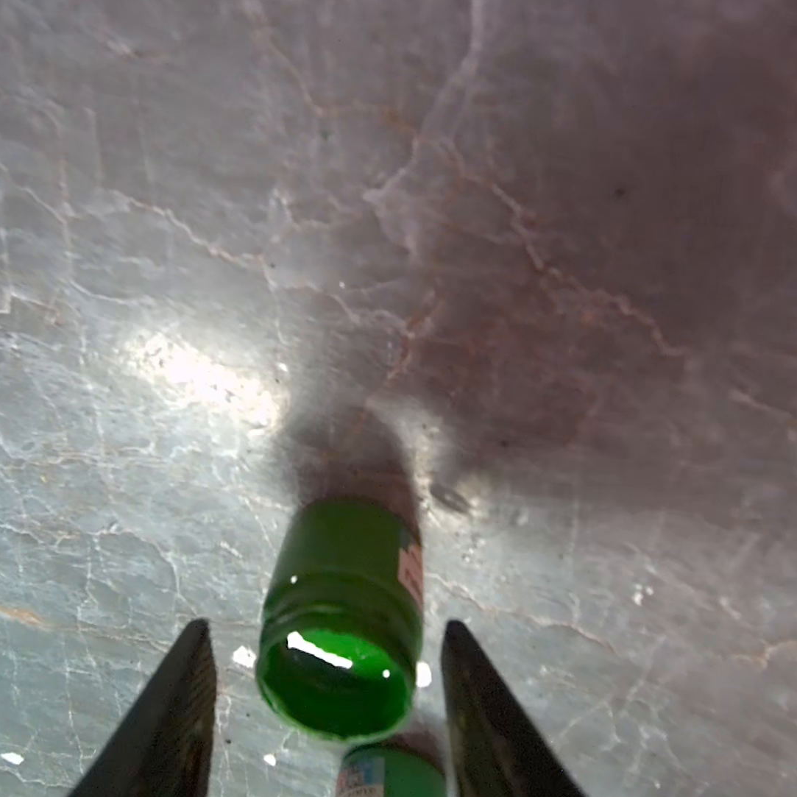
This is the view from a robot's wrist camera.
The green paint jar located at column 341, row 616 appears at a camera distance of 90 millimetres.
The estimated width of the green paint jar located at column 341, row 616 is 30 millimetres.
